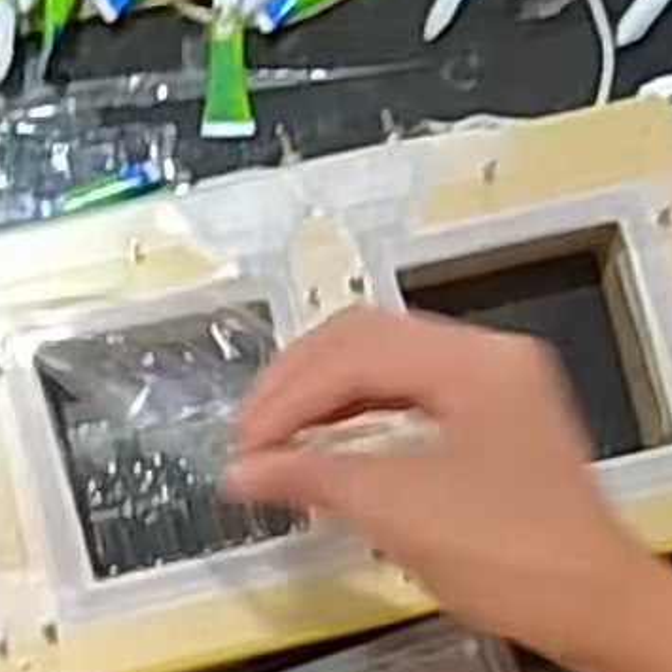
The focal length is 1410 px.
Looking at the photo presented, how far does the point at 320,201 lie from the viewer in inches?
20.88

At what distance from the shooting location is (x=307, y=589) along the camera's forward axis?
19.36 inches

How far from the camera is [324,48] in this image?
58.4cm

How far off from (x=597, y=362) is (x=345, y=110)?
0.143 metres

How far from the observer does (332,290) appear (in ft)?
1.707

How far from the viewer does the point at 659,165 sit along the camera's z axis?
1.788 feet

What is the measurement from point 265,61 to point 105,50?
0.066 metres

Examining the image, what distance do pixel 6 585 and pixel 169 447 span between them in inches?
2.96

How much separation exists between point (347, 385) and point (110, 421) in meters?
0.134

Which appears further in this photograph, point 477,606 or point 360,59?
point 360,59

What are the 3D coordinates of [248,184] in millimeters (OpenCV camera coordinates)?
(-33, -57, 532)

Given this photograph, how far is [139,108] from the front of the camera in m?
0.570

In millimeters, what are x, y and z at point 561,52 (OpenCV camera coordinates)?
(93, -118, 597)

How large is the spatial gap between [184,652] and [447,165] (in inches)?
8.07

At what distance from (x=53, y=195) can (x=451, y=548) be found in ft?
0.816

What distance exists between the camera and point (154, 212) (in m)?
0.519

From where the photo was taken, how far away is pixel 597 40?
0.596 metres

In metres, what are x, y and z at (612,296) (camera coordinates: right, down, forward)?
(0.107, -0.015, 0.559)

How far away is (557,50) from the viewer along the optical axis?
59.7 cm
